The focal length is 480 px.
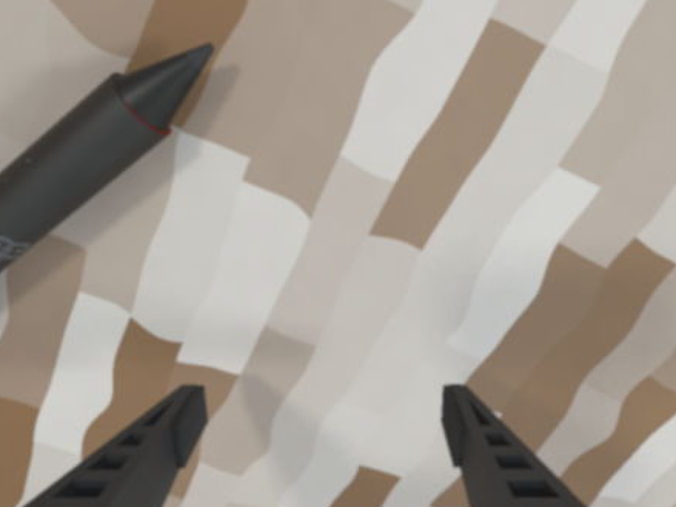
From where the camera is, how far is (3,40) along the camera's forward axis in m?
0.125

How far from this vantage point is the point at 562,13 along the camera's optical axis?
12.2 cm

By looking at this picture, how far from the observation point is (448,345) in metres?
0.159

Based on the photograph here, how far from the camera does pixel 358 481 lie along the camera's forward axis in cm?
18.3

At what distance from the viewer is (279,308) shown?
154 mm

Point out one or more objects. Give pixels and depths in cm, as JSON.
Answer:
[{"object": "marker", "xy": [36, 191], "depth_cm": 12.1}]

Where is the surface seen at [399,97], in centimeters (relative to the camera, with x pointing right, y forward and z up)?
(1.7, 13.0, 4.1)

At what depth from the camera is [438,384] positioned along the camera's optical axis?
0.165 metres

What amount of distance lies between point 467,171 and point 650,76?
54 millimetres

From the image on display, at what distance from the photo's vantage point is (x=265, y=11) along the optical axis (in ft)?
0.402

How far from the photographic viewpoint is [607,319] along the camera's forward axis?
0.156 meters

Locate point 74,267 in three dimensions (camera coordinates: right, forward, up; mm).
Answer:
(-79, 148, -5)
